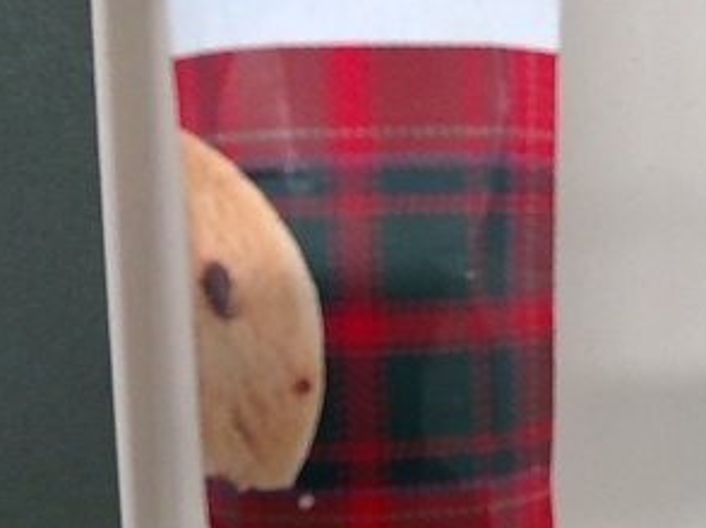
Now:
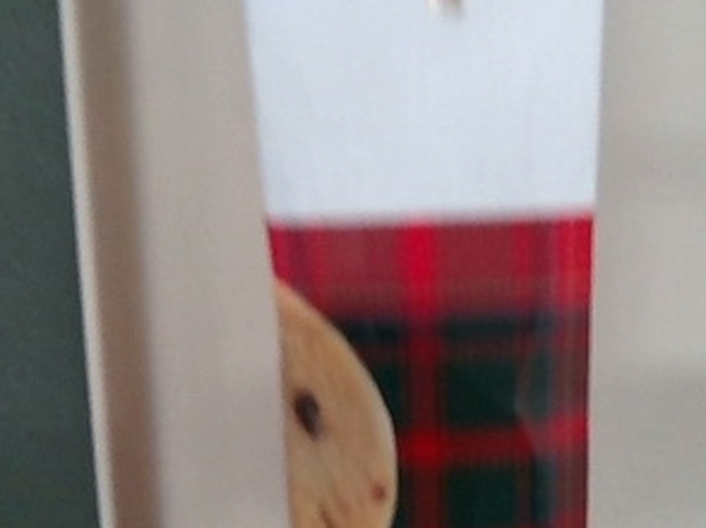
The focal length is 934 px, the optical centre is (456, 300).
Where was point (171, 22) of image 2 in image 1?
hidden
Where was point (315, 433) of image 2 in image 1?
moved
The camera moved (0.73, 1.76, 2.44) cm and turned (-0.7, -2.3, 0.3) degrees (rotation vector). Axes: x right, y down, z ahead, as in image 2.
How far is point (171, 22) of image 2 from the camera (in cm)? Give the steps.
Match in image 1: hidden, so can't triangulate
Estimated depth ≈ 18.1 cm
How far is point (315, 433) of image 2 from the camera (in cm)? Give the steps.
Match in image 1: it moved, so can't triangulate
Estimated depth ≈ 12.0 cm
